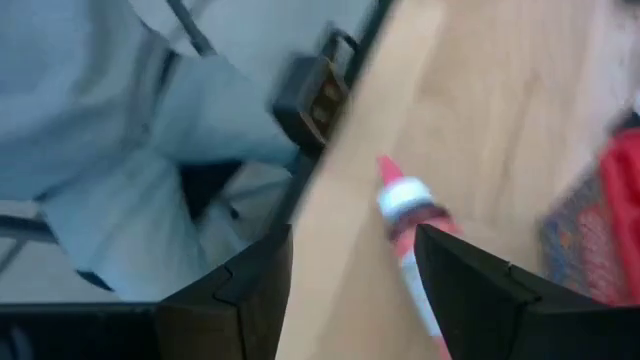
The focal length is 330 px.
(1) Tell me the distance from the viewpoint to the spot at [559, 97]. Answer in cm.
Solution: 19.3 cm
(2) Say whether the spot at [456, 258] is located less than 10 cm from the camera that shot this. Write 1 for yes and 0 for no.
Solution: 1
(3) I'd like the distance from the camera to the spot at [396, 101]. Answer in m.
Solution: 0.225 m
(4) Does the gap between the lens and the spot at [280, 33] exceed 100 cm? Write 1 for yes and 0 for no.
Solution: 1
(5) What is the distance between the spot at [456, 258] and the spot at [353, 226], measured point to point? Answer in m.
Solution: 0.117 m
